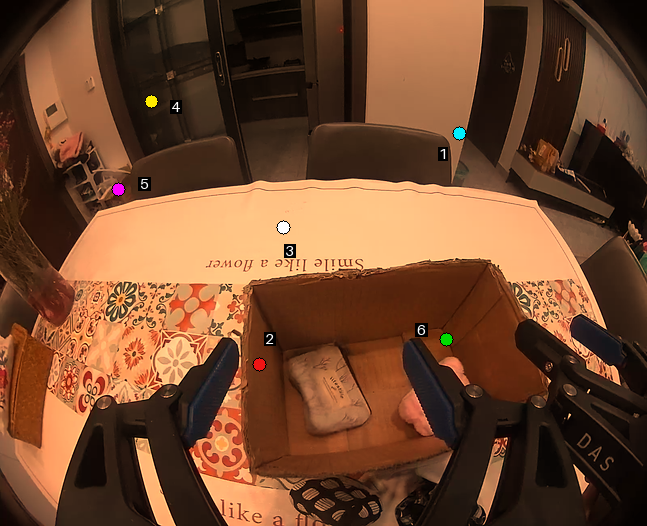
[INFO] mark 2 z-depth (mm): 189
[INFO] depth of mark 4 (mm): 1019
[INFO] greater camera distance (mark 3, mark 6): mark 3
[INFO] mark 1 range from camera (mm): 1092
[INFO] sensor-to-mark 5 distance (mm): 1199
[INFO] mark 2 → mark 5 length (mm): 1790
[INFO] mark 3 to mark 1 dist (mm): 1291
